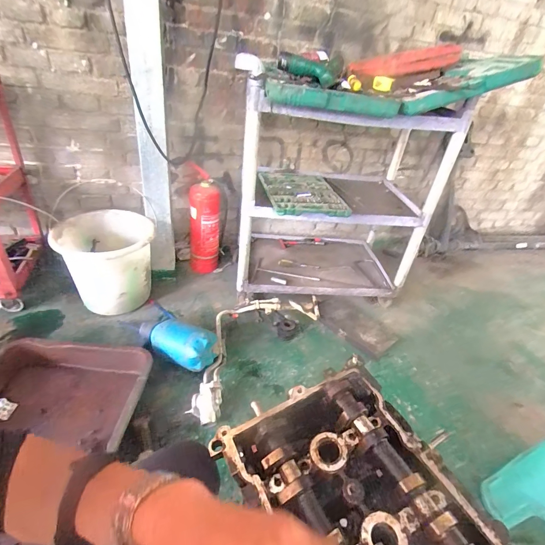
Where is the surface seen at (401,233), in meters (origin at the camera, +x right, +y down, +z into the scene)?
(0.754, -0.225, 1.888)

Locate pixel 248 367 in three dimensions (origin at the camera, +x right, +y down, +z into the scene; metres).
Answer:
(-0.082, 0.328, 1.118)

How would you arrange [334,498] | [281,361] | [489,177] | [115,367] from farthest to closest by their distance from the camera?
[489,177]
[281,361]
[115,367]
[334,498]

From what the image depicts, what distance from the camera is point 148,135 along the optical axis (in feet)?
3.676

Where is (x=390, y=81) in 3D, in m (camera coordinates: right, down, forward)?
(0.365, -0.590, 1.001)

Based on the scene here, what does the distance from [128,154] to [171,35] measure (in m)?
0.463

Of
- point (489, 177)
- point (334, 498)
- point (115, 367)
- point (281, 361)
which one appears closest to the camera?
point (334, 498)

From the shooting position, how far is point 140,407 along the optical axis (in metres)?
0.934

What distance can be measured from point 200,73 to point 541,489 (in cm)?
158.8

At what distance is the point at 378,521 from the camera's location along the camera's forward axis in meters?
0.308

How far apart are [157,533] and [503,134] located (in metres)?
2.079

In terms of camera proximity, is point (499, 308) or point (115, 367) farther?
point (499, 308)

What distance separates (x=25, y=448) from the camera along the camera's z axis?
1.007 ft

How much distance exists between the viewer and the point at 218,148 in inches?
53.88

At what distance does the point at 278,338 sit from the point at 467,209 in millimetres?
1418

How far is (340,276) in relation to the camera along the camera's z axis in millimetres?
1384

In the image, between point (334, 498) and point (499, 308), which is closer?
point (334, 498)

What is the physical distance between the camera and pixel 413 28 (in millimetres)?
1292

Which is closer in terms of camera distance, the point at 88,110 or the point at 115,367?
the point at 115,367

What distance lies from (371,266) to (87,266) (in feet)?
3.706

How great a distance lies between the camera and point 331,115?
94.5cm

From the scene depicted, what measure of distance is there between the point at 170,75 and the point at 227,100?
0.760 feet

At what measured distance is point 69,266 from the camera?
1167 millimetres
